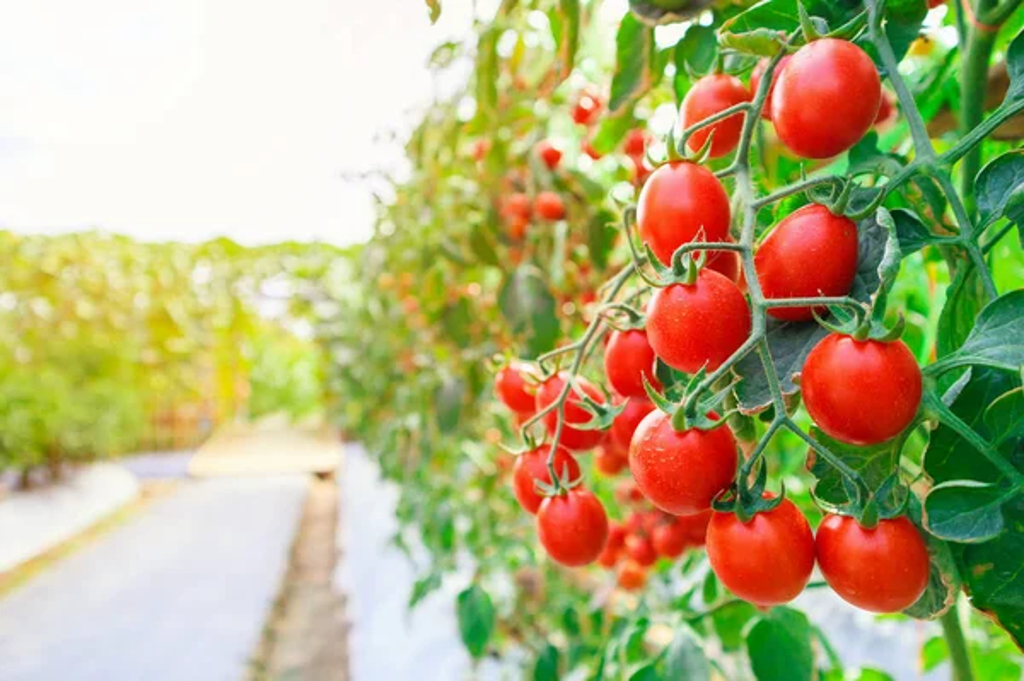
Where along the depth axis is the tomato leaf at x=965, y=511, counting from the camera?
The estimated depth of the tomato leaf at x=965, y=511 from the camera is 28.0 centimeters.

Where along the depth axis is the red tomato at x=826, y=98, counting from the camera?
The estimated depth of the red tomato at x=826, y=98 from the camera is 28.6 centimeters.

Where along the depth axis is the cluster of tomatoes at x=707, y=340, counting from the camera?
The estimated depth of the cluster of tomatoes at x=707, y=340 from the camera is 28.2 centimeters.

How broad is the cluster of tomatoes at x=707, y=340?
In reality, the cluster of tomatoes at x=707, y=340 is 11.4 centimeters wide.

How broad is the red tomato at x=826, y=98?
Measured across, the red tomato at x=826, y=98 comes to 2.8 centimeters.

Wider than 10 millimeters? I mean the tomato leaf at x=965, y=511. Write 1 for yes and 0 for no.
1

